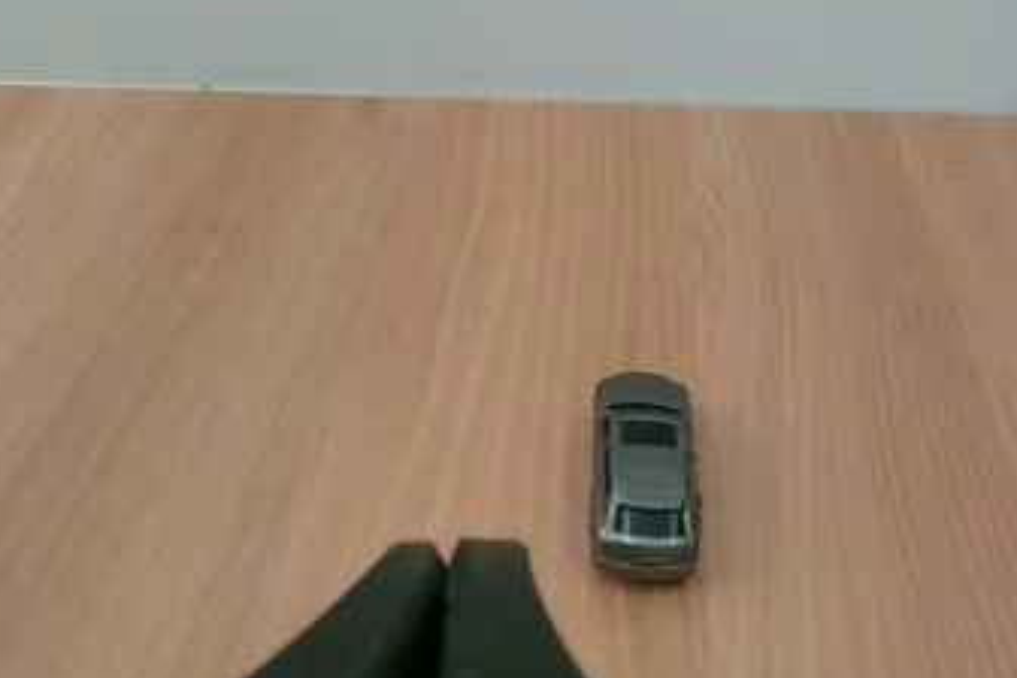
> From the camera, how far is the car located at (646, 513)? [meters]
Approx. 0.277 meters.
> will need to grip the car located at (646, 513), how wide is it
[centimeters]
Approx. 2.4 centimeters.
